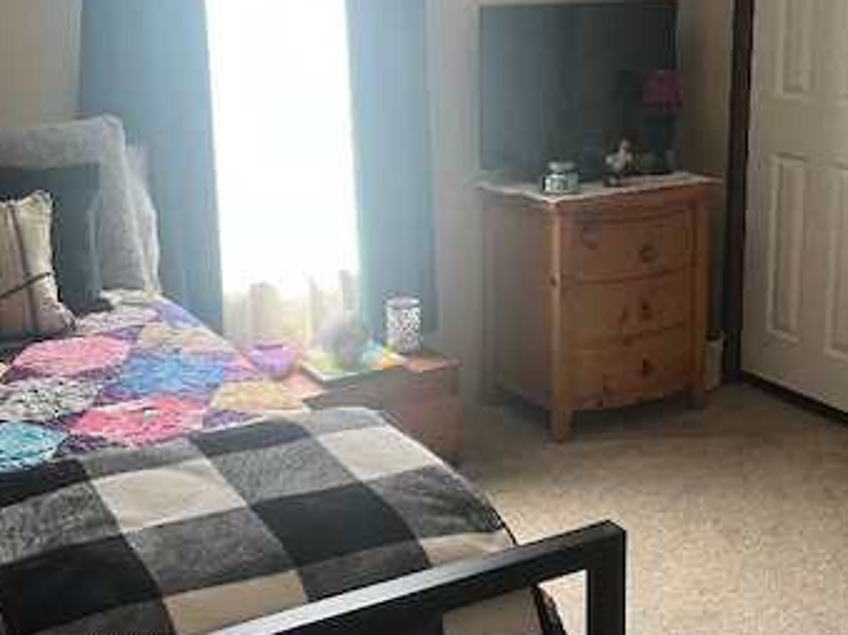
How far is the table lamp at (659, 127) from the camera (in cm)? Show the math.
Opposite edges: (658, 69), (670, 172)
True size ≈ 34.9 cm
Size in the image = √((670 − 658)² + (172 − 69)²) = 104 px
Focal length ≈ 1200 px
Depth = focal length × true size ÷ size in the image = 1200 × 34.9 ÷ 104 = 402.7 cm
